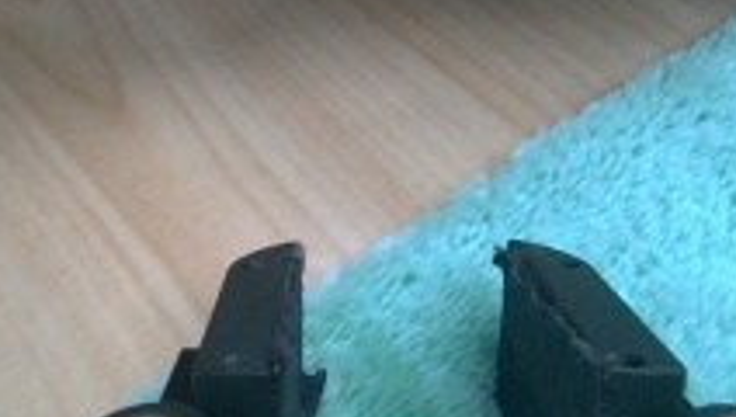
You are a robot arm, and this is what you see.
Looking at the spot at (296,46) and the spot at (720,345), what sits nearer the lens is the spot at (720,345).
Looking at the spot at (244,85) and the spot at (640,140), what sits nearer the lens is the spot at (640,140).
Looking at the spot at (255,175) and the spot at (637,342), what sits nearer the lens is the spot at (637,342).
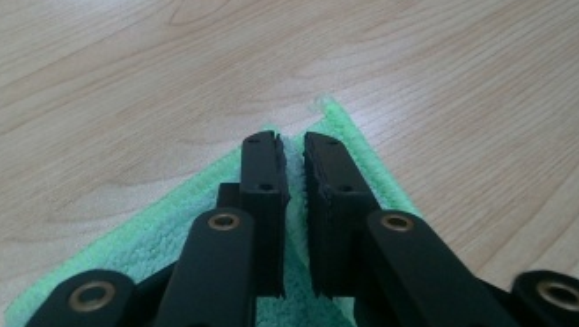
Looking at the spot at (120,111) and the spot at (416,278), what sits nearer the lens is the spot at (416,278).
